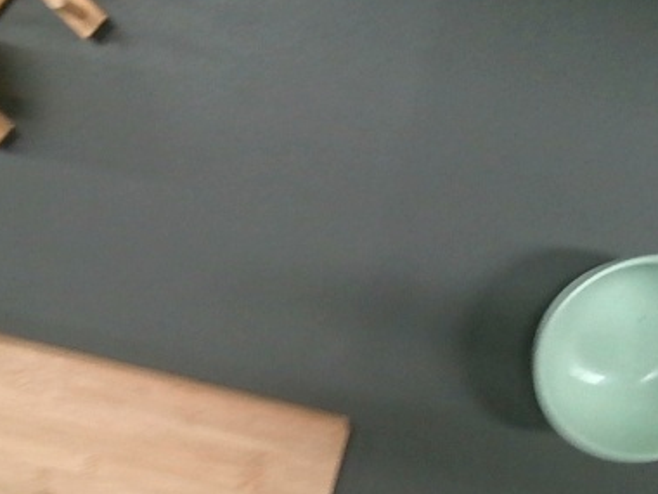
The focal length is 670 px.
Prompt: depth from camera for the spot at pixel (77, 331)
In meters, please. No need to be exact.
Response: 0.48 m.

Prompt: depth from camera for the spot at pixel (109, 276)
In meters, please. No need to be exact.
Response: 0.47 m.

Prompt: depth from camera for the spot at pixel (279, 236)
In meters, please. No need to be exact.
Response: 0.47 m.

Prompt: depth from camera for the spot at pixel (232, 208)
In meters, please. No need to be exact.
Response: 0.47 m.

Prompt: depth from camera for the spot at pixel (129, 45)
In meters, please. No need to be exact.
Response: 0.45 m.

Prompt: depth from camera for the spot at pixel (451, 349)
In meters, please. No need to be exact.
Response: 0.49 m.

